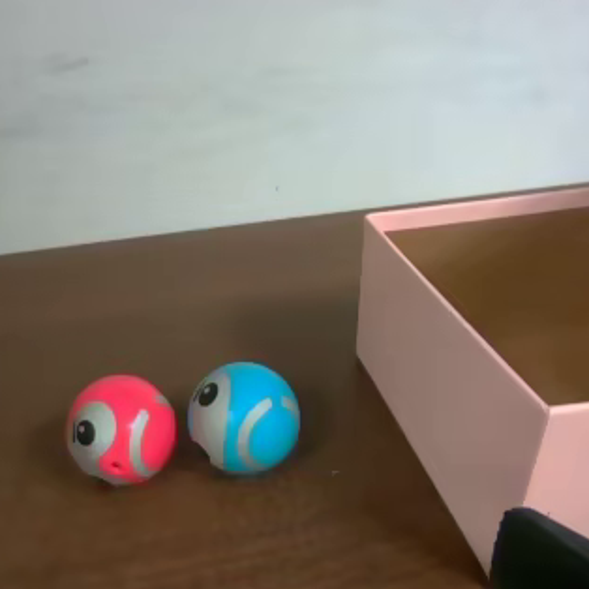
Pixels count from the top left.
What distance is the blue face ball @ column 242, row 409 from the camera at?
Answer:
The camera is separated from the blue face ball @ column 242, row 409 by 30.2 cm.
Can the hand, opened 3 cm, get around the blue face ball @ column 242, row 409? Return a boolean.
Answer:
false
